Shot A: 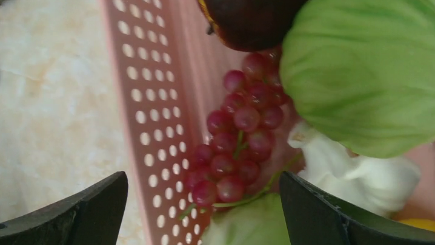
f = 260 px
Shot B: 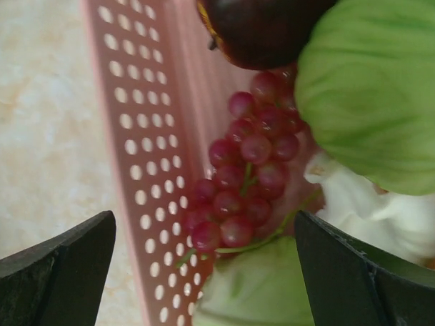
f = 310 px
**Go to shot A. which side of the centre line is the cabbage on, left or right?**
Right.

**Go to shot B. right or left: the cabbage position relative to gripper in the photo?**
Right.

